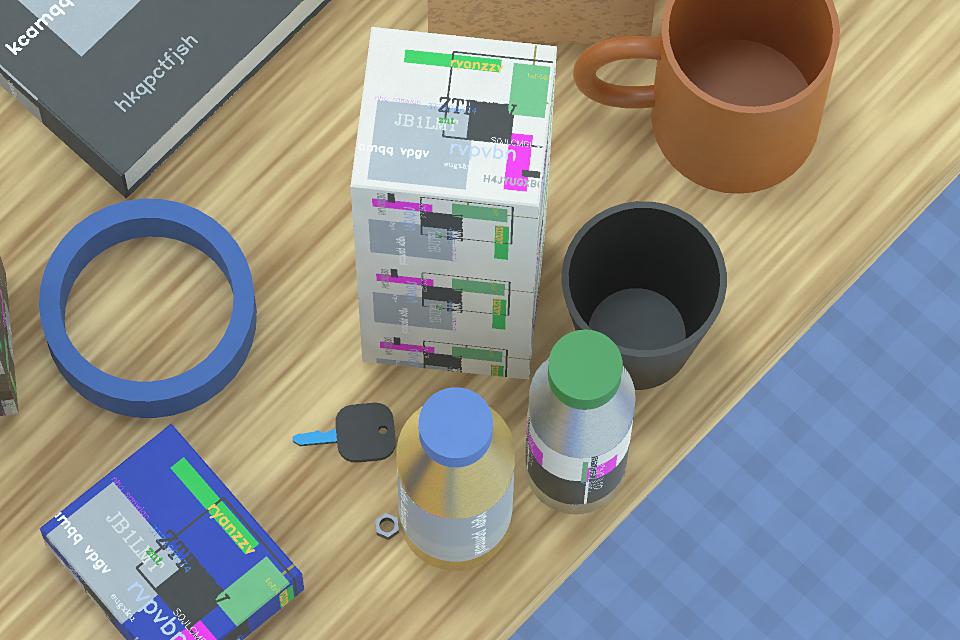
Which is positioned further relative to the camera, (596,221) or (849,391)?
(849,391)

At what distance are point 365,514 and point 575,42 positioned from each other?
9.48 inches

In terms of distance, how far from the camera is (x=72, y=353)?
171.6cm

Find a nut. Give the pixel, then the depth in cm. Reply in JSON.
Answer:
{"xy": [383, 519], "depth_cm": 171.4}

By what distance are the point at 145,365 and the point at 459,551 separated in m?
0.170

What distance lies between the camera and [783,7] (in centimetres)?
174.2

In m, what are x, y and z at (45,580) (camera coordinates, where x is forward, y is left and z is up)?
(1.708, 0.188, -0.113)

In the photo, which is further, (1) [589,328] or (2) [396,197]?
(1) [589,328]

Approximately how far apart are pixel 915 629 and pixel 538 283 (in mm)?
780

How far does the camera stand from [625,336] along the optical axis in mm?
1742

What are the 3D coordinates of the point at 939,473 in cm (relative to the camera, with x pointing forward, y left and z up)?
(246.9, -28.7, -9.6)

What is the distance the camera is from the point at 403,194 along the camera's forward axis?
1539mm

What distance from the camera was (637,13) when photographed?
1757 millimetres

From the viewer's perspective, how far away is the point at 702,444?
8.117 feet

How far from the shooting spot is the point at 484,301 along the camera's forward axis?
5.403ft

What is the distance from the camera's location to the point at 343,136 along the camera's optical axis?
1776 mm

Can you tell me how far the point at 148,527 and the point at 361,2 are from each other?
0.894 ft

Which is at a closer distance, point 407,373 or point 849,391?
point 407,373
